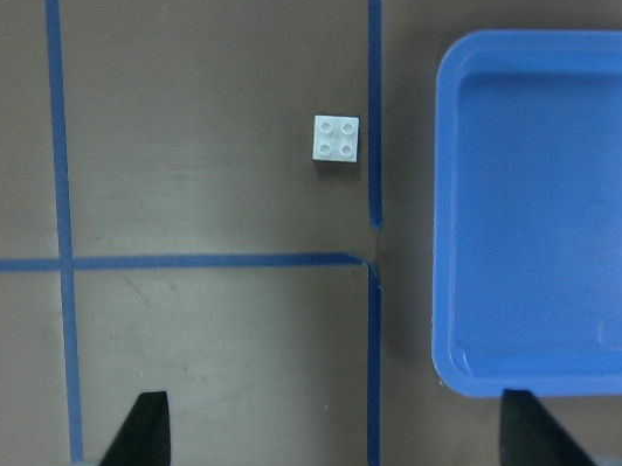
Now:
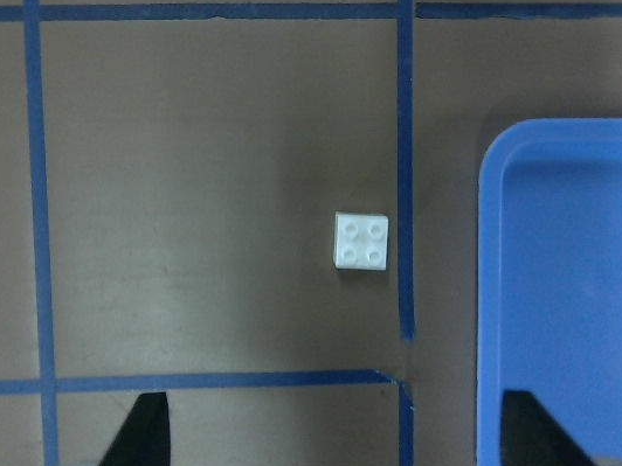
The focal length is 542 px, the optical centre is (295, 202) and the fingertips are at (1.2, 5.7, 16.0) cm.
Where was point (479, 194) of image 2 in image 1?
[436, 97]
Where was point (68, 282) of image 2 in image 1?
[83, 173]
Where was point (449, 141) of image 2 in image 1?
[413, 53]
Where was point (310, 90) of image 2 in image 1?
[292, 7]
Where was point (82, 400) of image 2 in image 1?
[96, 276]
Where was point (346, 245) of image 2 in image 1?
[322, 141]
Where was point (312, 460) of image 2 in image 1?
[294, 333]
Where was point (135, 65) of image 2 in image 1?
out of view
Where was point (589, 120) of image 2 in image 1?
[533, 32]
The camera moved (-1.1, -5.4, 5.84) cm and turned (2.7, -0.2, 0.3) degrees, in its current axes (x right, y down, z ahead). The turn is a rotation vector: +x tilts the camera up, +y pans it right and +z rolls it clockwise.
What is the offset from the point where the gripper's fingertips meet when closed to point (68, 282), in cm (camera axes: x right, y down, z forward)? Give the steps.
Same point in image 1: (83, 173)
Lens distortion: small
Without the rotation = (83, 173) rotated by (-2.7, 0.2, -0.3) degrees = (85, 200)
Shift in y = 200 - 282 = -82 px
Pixels from centre = 200 - 202 = -2 px
Depth = (focal length · move down - pixels from centre · move ahead) / shift = (542 · (-5.4) - (-2) · 5.84) / (-82) = (-2926.8 - (-11.68)) / (-82) = -2915.12 / (-82) = 35.6 cm
Right of the camera = (x - centre x) · depth / focal length = (68 - 295) · 35.6 / 542 = -14.9 cm
Down from the camera = (y - centre y) · depth / focal length = (282 - 202) · 35.6 / 542 = 5.3 cm
Offset = (right, down, depth) - fingertips = (-14.9, 5.3, 35.6) - (1.2, 5.7, 16.0) = (-16.1, -0.4, 19.6) cm
If I closed now, would that point be between the fingertips? no
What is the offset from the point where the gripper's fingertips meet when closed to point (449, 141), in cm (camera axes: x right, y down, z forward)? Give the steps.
Same point in image 1: (413, 53)
Lens distortion: small
Without the rotation = (413, 53) rotated by (-2.7, 0.2, -0.3) degrees = (413, 79)
Shift in y = 79 - 141 = -62 px
Pixels from centre = 79 - 202 = -123 px
Depth = (focal length · move down - pixels from centre · move ahead) / shift = (542 · (-5.4) - (-123) · 5.84) / (-62) = (-2926.8 - (-718.32)) / (-62) = -2208.48 / (-62) = 35.6 cm
Right of the camera = (x - centre x) · depth / focal length = (449 - 295) · 35.6 / 542 = 10.1 cm
Down from the camera = (y - centre y) · depth / focal length = (141 - 202) · 35.6 / 542 = -4.0 cm
Offset = (right, down, depth) - fingertips = (10.1, -4.0, 35.6) - (1.2, 5.7, 16.0) = (8.9, -9.7, 19.6) cm
If I closed now, would that point be between the fingertips? no
